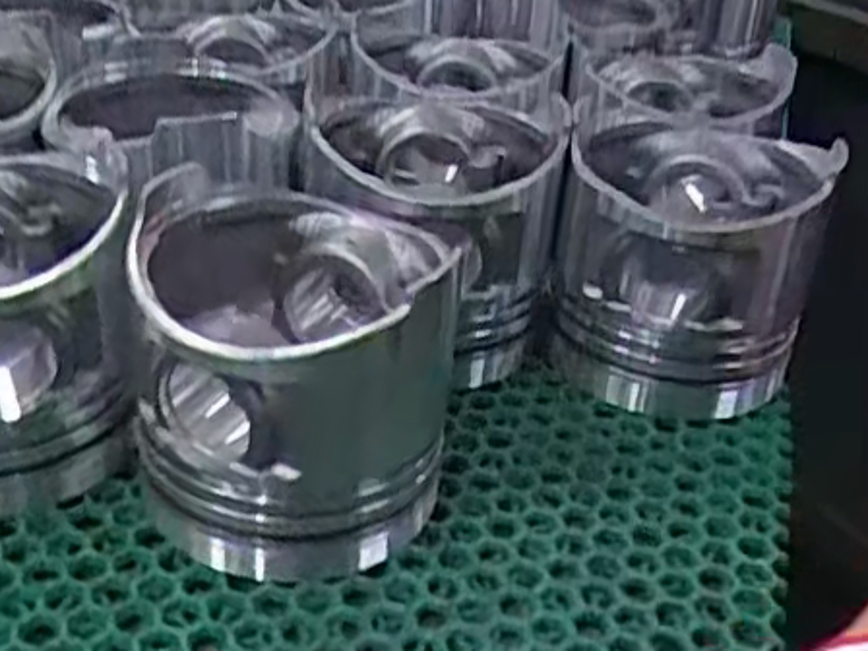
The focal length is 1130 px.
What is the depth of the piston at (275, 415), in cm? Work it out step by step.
Edge pixels: (290, 190), (290, 581)
Actual span ≈ 11.2 cm
Span in the image = 581 - 190 = 391 px
Distance = focal length * actual span / span in the image = 1130 * 11.2 / 391 = 32.4 cm
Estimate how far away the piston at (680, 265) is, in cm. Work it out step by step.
Edge pixels: (699, 129), (699, 420)
Actual span ≈ 10.7 cm
Span in the image = 420 - 129 = 291 px
Distance = focal length * actual span / span in the image = 1130 * 10.7 / 291 = 41.5 cm
